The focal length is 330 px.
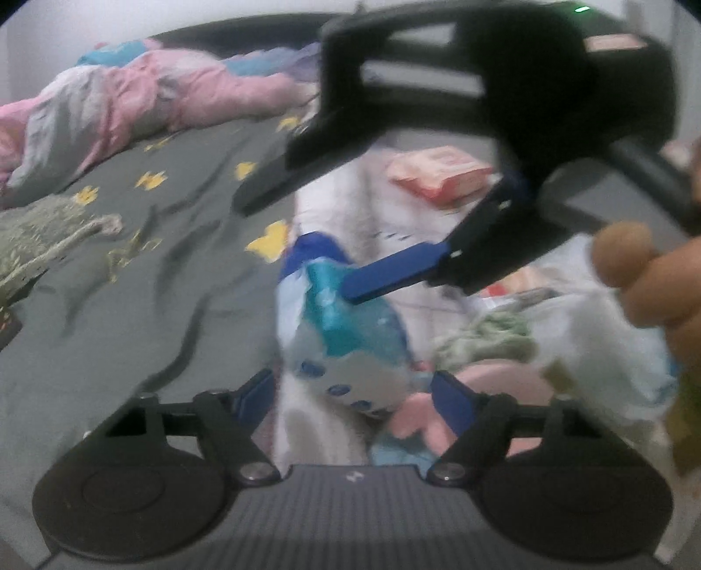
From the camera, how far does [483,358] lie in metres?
0.245

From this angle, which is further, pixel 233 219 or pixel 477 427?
pixel 233 219

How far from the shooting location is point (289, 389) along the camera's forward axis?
0.185m

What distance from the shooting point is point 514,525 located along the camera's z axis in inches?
1.58

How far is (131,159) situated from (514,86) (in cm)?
77.8

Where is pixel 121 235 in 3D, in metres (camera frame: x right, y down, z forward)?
(-0.282, -0.073, 0.308)

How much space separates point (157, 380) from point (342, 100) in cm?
18.7

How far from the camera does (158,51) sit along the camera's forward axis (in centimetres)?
69.4

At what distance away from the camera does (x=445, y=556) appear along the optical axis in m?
0.037

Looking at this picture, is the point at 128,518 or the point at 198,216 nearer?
the point at 128,518

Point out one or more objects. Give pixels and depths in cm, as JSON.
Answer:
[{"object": "bed", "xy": [132, 285], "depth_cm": 24.1}]

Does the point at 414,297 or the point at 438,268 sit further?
the point at 414,297

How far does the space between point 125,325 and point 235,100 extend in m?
0.677

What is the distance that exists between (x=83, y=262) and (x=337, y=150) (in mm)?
355

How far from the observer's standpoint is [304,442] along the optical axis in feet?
0.547

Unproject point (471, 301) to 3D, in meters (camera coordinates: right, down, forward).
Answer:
(0.105, 0.004, 0.291)

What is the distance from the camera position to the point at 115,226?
12.42 inches

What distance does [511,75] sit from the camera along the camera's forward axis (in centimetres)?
7.0
